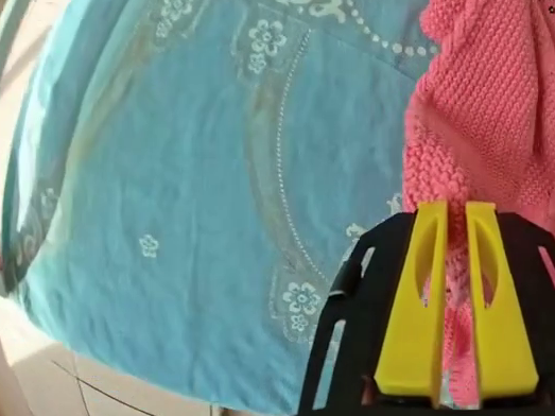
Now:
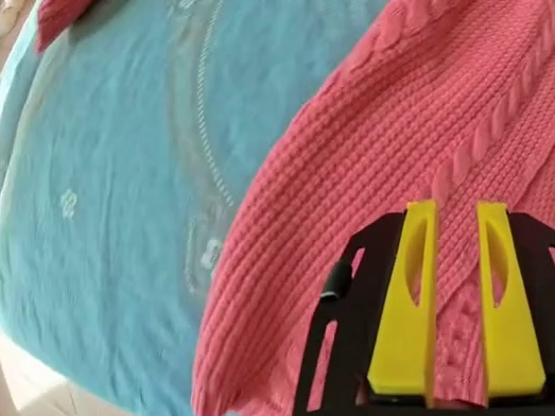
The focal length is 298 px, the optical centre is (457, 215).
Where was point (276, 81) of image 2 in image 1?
[345, 163]
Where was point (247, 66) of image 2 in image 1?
[320, 146]
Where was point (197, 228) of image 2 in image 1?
[281, 275]
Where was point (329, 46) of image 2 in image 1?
[388, 133]
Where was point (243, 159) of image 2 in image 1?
[319, 225]
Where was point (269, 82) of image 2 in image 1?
[339, 163]
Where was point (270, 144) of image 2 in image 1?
[340, 215]
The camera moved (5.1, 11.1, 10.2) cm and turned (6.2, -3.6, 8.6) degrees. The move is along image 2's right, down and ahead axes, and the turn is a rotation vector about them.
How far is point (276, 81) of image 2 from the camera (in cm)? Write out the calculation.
Match in image 1: (345, 163)
Lens distortion: too large to triangulate
Depth ≈ 21.6 cm
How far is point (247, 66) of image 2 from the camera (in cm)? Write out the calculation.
Match in image 1: (320, 146)
Lens distortion: too large to triangulate
Depth ≈ 20.3 cm
